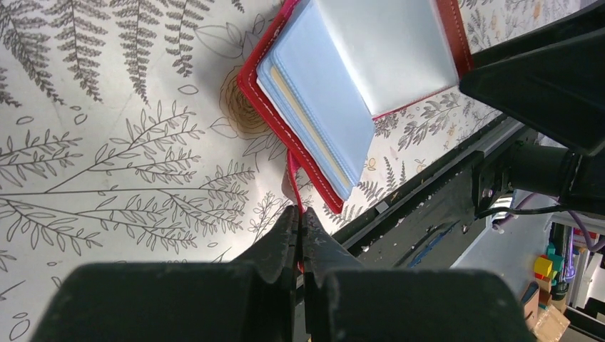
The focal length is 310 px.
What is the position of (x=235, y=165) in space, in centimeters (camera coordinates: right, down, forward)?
(-3.8, -0.5, 17.1)

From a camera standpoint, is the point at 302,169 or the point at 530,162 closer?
the point at 302,169

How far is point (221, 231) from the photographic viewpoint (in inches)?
6.84

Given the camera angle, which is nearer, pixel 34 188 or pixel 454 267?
pixel 34 188

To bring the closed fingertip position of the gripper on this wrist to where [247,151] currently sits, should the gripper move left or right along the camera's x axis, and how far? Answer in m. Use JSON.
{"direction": "left", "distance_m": 0.030}

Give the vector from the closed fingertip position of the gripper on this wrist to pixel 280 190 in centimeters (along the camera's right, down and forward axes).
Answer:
(-1.2, -0.8, 4.5)

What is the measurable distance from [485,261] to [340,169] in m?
0.404

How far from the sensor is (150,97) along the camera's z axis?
137mm

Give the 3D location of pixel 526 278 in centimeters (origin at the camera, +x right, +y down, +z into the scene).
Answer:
(47.5, 22.2, 64.7)

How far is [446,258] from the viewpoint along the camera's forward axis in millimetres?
365

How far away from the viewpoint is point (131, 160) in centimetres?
13.8

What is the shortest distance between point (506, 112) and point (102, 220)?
8.88 inches

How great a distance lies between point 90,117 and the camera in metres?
0.125

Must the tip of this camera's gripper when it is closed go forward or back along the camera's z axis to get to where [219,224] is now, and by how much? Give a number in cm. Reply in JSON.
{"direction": "forward", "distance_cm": 2.3}

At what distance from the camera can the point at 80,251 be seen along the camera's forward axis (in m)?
0.132

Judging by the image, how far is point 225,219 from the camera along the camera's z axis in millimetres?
174

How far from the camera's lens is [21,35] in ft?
0.353

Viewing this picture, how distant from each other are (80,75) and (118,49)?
0.018m

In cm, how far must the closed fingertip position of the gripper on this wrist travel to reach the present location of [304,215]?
2.2

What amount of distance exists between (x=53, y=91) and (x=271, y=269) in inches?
4.41

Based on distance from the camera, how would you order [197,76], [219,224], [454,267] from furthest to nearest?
[454,267] > [219,224] > [197,76]

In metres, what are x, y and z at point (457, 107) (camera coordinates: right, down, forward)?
(0.159, -0.070, 0.316)

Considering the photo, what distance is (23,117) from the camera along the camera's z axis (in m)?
0.112

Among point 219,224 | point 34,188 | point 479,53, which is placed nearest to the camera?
point 34,188

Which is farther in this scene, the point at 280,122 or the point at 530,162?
the point at 530,162

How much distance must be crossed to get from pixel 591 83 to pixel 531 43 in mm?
57

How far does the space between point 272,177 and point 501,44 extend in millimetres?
183
